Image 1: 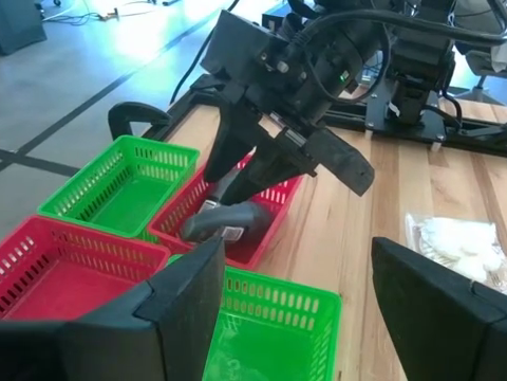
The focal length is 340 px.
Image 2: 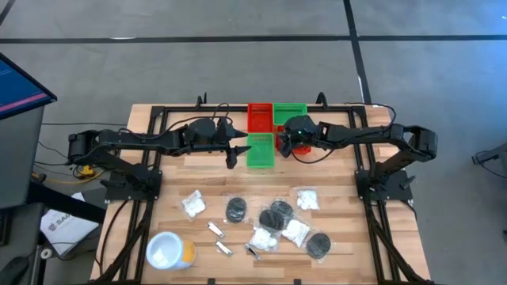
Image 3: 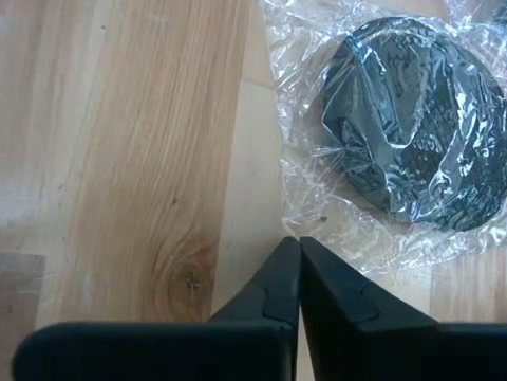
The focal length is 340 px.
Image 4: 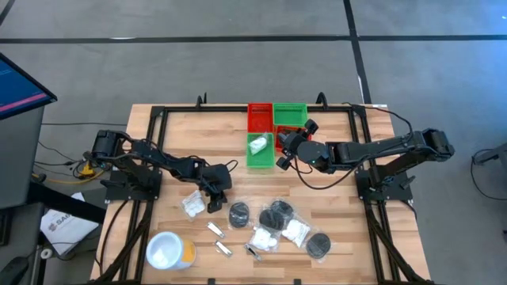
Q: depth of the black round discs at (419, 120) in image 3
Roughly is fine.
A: It's 12 cm away.
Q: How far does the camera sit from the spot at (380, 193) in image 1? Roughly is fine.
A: 46 cm from the camera.
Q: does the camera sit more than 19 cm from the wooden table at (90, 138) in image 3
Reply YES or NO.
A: NO
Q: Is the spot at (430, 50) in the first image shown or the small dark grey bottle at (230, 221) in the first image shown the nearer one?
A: the small dark grey bottle at (230, 221) in the first image shown
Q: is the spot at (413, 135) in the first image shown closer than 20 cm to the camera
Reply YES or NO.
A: NO
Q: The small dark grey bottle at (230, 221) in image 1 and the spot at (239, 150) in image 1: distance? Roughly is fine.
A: It's about 7 cm.
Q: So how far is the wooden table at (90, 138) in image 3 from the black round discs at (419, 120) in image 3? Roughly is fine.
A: approx 11 cm
